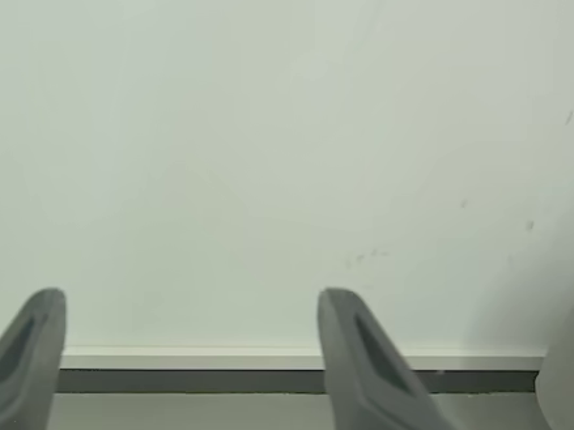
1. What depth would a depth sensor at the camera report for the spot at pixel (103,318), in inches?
Roughly 27.0 inches
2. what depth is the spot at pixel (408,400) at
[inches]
Roughly 3.4 inches
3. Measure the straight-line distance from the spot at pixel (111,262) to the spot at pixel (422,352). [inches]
Roughly 15.8 inches
